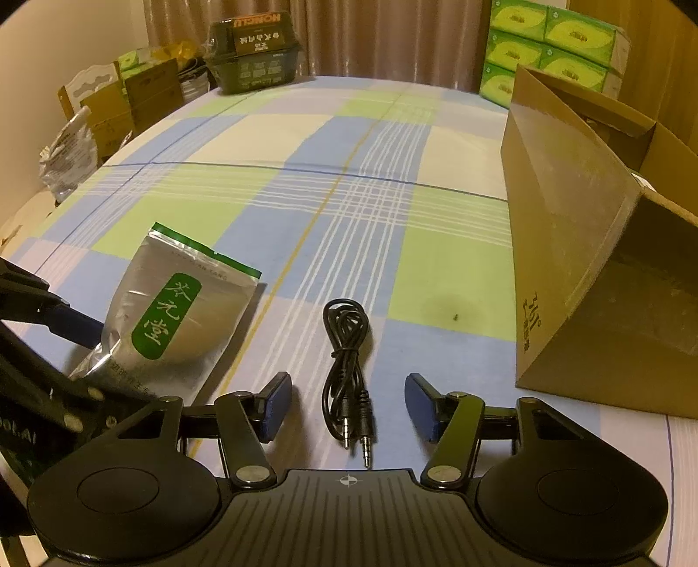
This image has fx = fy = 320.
dist the dark green package at [253, 48] to the open cardboard box at [576, 244], in millimeters? Leave out the unit. Answer: 659
Depth to the dark green package at [253, 48], please. Use millimeters. Leave out the unit. Answer: 479
From where the camera is, is the open cardboard box at [576, 244] the more distant one compared to pixel [454, 212]? Answer: No.
what depth is pixel [597, 264] at
Use millimeters. Leave out the unit. Answer: 97
I'm wondering how far pixel [215, 194] is from pixel [454, 212]. Use millimeters. Leave out the unit. Answer: 234
